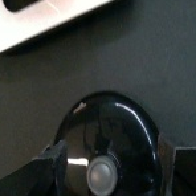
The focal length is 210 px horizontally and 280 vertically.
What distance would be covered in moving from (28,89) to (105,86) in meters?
0.09

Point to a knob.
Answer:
[102, 172]

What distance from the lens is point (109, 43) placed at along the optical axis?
0.736 feet

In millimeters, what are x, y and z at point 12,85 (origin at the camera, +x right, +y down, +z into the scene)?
(-101, -11, 249)

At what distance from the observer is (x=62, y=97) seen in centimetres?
23.4

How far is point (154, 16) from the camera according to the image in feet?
0.70

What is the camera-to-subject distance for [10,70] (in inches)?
9.88

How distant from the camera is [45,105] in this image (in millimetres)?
239

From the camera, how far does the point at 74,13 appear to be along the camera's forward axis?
7.65 inches

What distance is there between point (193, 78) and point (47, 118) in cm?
15.9

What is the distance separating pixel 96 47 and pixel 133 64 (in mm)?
42

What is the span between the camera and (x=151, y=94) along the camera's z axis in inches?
8.35

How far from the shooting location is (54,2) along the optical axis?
19.9cm

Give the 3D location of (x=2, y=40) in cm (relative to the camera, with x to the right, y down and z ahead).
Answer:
(-9.5, -4.2, 21.1)

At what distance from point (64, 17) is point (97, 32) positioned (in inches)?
1.71
